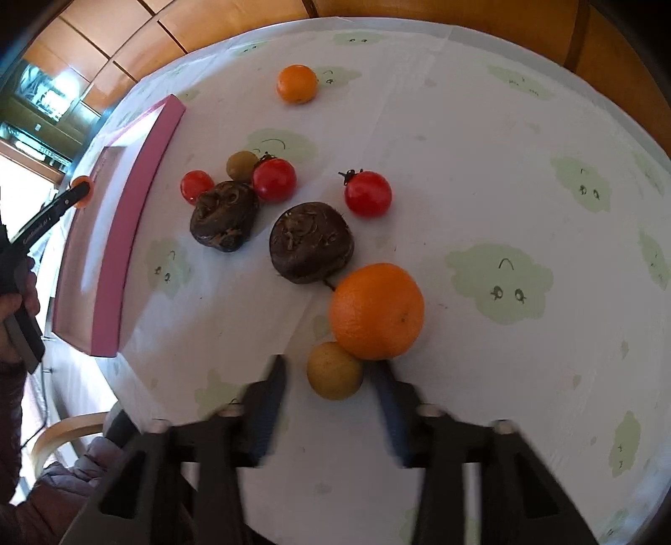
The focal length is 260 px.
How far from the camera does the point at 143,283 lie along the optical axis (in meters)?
0.184

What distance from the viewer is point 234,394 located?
0.143m

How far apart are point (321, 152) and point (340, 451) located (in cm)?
18.9

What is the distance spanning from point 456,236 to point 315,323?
0.092 metres

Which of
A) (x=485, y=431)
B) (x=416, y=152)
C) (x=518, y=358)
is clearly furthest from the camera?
(x=416, y=152)

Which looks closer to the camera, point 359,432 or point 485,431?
point 485,431

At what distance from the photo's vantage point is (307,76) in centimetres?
16.2

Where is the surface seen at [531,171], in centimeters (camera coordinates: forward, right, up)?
(12.0, 13.7, 8.2)

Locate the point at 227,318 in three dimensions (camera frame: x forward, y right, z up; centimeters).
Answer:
(15.4, -6.5, -1.7)

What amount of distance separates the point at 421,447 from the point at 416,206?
12.3 cm

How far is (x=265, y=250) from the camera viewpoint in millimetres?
156

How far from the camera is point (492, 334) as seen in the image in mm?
115

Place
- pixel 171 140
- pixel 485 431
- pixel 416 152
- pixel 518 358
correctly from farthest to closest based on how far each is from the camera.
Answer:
pixel 171 140 > pixel 416 152 > pixel 518 358 > pixel 485 431

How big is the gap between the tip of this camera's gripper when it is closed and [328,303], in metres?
0.033

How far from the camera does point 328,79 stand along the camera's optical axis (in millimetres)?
176

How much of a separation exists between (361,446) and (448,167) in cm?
17.3

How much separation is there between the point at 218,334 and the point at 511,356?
0.174m

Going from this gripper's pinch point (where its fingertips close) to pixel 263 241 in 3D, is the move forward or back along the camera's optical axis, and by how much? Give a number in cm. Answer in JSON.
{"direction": "forward", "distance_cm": 2.9}

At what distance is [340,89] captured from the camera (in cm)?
17.0

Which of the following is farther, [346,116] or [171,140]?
[171,140]

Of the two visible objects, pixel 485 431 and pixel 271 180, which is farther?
pixel 271 180

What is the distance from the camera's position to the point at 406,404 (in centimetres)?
8.1

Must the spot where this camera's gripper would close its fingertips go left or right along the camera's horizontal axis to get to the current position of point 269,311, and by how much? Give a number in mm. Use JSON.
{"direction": "left", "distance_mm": 37}

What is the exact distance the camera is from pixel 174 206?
0.625 feet

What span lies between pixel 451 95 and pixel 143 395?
35.4cm

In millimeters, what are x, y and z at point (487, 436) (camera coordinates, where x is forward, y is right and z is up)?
(62, 50, -46)

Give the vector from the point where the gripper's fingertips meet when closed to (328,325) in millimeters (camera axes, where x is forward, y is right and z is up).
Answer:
(9, -2, 19)
